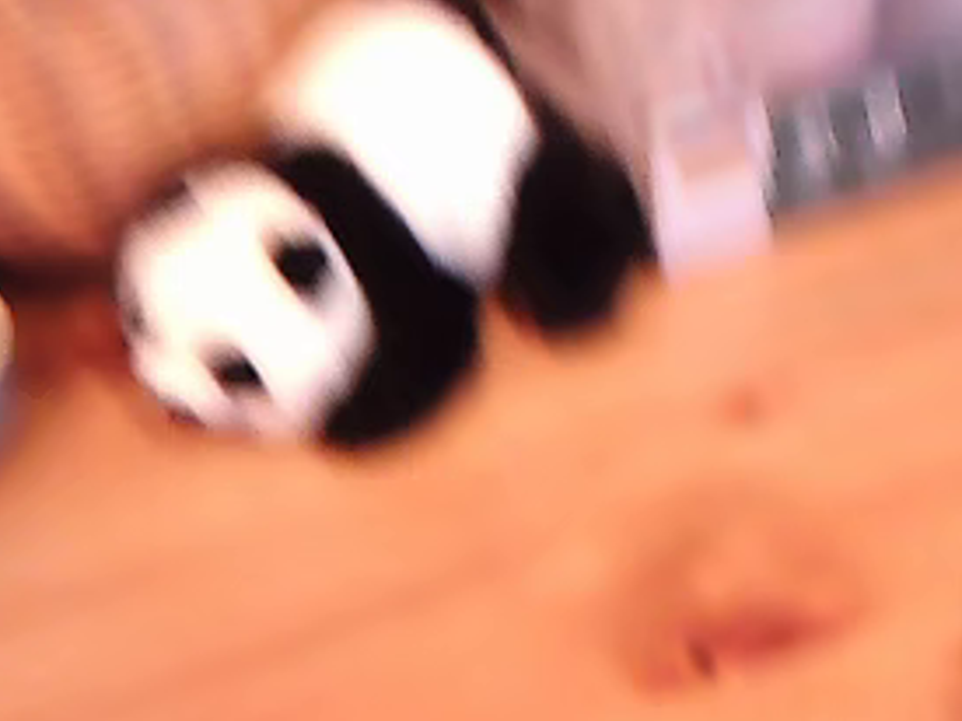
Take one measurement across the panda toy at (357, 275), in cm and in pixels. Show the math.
Physical size ≈ 14.4 cm
Endpoints: (212, 428), (531, 94)
Apparent size = √((531 - 212)² + (428 - 94)²) = 462 px
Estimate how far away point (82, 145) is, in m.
0.482
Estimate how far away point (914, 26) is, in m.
0.501
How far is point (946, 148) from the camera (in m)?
0.533
